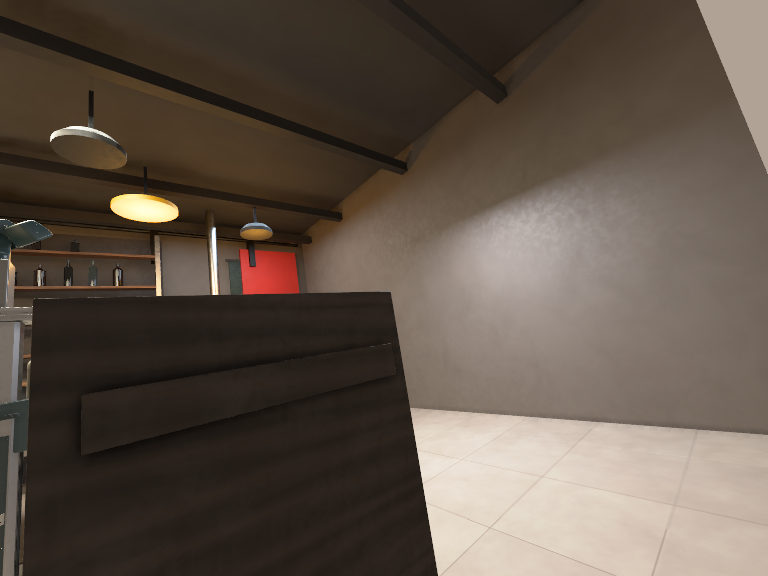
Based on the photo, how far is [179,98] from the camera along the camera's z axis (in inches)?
102.28

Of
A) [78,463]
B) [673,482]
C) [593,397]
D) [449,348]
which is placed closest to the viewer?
[78,463]

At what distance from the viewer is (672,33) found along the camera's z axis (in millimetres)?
2242

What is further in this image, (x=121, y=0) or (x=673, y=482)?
(x=121, y=0)

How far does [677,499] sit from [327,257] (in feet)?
17.69

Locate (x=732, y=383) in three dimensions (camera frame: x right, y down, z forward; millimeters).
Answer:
(2304, 631, 2036)

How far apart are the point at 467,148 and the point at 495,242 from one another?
1177mm

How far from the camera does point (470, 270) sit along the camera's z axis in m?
3.55

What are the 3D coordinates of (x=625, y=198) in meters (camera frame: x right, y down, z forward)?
(1.927, -0.714, 2.457)

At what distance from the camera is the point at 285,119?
3.17 meters

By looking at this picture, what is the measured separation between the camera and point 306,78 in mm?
2983

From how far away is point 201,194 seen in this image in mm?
4106

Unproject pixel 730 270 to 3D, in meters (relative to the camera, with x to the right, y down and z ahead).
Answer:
(2.294, -0.116, 2.039)

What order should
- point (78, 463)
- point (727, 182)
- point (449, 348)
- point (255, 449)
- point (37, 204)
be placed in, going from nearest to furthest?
1. point (78, 463)
2. point (255, 449)
3. point (727, 182)
4. point (449, 348)
5. point (37, 204)

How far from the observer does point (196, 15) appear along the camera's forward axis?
230.8cm

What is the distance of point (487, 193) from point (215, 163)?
3.43m

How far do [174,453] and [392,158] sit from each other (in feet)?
13.96

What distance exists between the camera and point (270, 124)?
304.7cm

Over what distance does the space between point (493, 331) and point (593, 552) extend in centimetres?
221.7

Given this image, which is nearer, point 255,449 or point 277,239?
point 255,449

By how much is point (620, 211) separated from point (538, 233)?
2.123 feet

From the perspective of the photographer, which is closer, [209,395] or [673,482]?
[209,395]

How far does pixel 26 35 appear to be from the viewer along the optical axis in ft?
6.61
